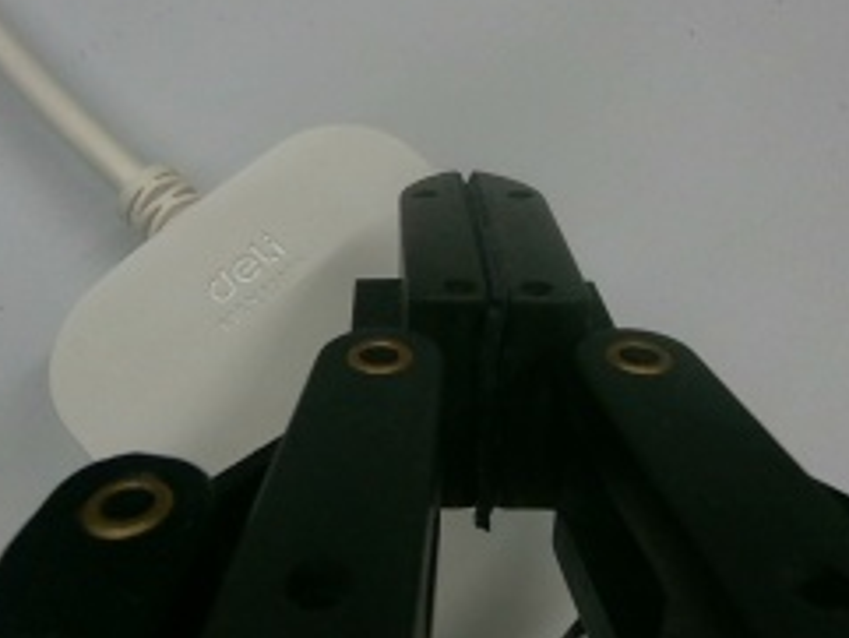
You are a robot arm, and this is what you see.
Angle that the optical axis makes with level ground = 68 deg
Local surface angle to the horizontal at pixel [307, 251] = 1 deg
